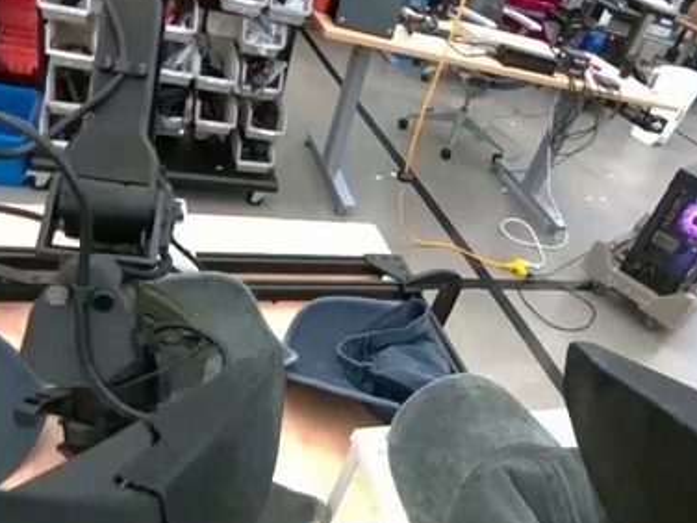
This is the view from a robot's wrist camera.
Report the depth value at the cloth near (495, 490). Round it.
About 0.38m
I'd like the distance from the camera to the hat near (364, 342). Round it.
About 0.69m
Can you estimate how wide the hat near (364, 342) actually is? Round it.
About 0.18m
